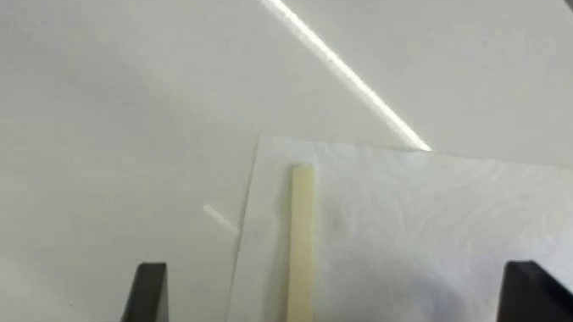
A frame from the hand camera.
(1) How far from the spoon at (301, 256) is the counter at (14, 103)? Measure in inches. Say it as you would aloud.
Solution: Five inches
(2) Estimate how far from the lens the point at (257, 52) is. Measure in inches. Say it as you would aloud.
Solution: Nine inches
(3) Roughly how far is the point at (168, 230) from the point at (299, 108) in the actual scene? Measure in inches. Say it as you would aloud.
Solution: Three inches
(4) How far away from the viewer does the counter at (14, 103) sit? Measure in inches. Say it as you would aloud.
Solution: Nine inches
